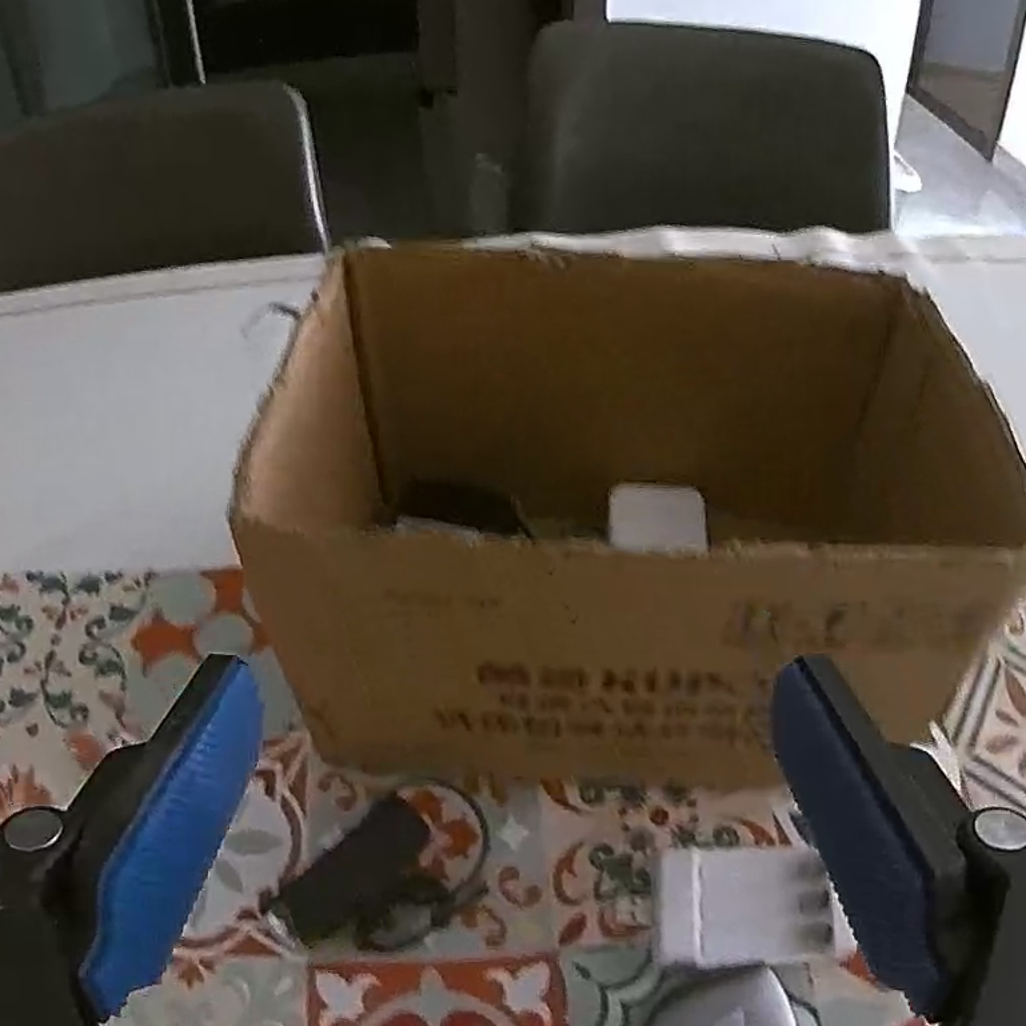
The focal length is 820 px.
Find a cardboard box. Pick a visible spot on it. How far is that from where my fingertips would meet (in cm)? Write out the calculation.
Where the fingertips would meet: pixel (515, 666), depth ≈ 13.1 cm
Cardboard box: pixel (543, 619), depth ≈ 22.4 cm
Ahead = object depth − fingertip depth = 22.4 − 13.1 = 9.3 cm
Right of the fingertips ≈ 0.8 cm
Down from the fingertips ≈ 1.2 cm
Total distance = √(ahead² + right² + down²) = √(9.3² + 0.8² + 1.2²) = 9.4 cm
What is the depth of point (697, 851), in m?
0.275
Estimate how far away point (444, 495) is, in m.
0.382
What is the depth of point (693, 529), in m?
0.363
